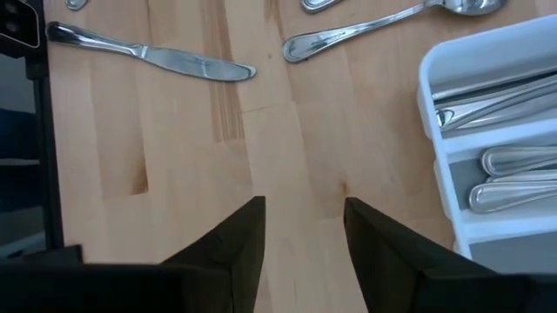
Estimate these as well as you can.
Depth reading at the knife at pixel (153, 53)?
Answer:
0.252 metres
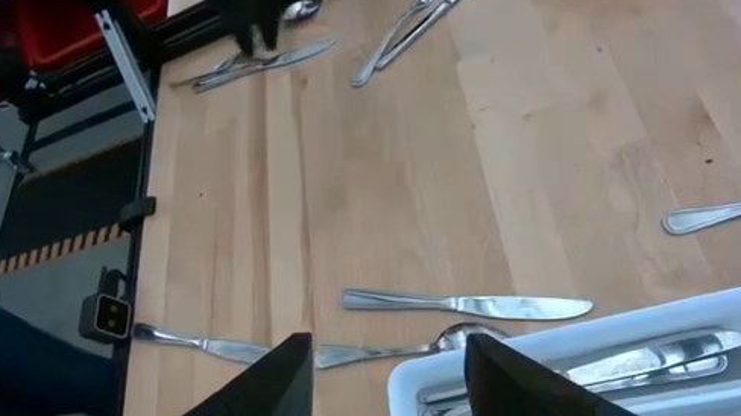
Depth reading at the knife at pixel (466, 307)?
Answer:
0.422 metres
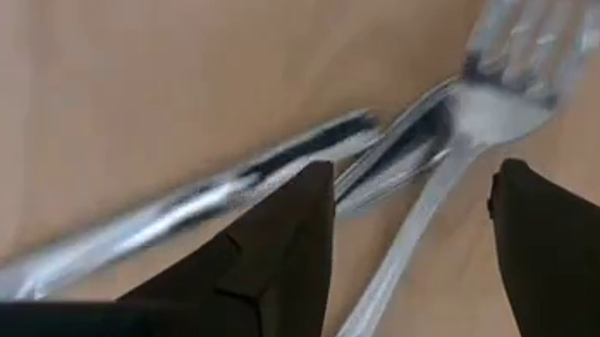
Depth reading at the shiny silver-metal fork at pixel (504, 97)?
Answer:
0.155 metres
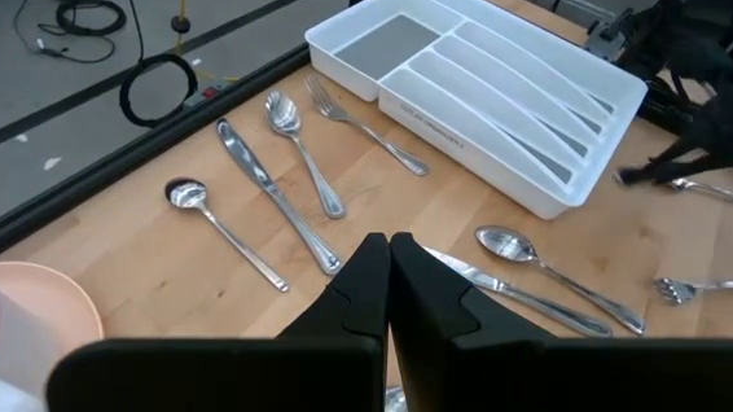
Depth reading at the fork at pixel (408, 161)?
Answer:
0.492 metres
